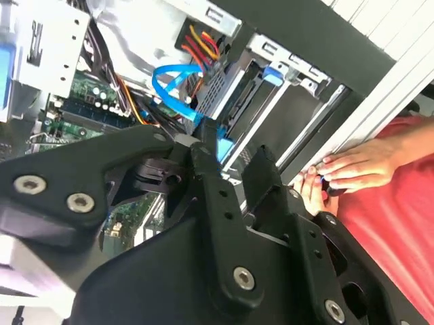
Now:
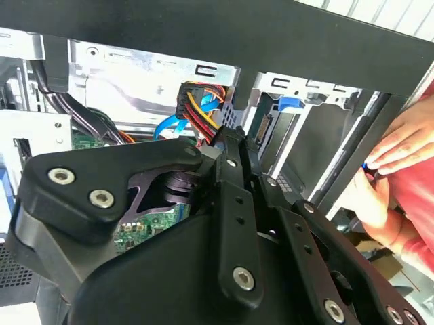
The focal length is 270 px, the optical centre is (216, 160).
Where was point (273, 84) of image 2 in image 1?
[263, 47]
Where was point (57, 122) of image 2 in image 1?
[76, 19]
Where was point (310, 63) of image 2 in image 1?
[296, 37]
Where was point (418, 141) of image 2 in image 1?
[368, 168]
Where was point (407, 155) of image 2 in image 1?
[355, 176]
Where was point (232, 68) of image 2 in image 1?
[235, 21]
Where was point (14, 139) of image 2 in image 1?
[33, 22]
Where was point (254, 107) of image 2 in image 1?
[243, 71]
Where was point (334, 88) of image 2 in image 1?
[310, 70]
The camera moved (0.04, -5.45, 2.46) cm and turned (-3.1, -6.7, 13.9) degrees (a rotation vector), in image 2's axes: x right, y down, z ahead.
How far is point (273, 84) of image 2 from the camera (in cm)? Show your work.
Same point in image 1: (263, 47)
Lens distortion: small
Corrected for the turn = (263, 47) rotated by (3.1, 6.7, -13.9) degrees = (266, 14)
Parallax in y = 14 − 84 = -70 px
Pixels from centre = 14 − 160 = -146 px
Depth = (focal length × move down − pixels from centre × move ahead) ÷ parallax = (270 × (-5.45) − (-146) × 2.46) ÷ (-70) = (-1471.5 − (-359.16)) ÷ (-70) = -1112.34 ÷ (-70) = 15.9 cm
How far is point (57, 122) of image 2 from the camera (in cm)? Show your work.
Same point in image 1: (76, 19)
Lens distortion: small
Corrected for the turn = (76, 19) rotated by (3.1, 6.7, -13.9) degrees = (81, 42)
Parallax in y = 42 − 122 = -80 px
Pixels from centre = 42 − 160 = -118 px
Depth = (focal length × move down − pixels from centre × move ahead) ÷ parallax = (270 × (-5.45) − (-118) × 2.46) ÷ (-80) = (-1471.5 − (-290.28)) ÷ (-80) = -1181.22 ÷ (-80) = 14.8 cm
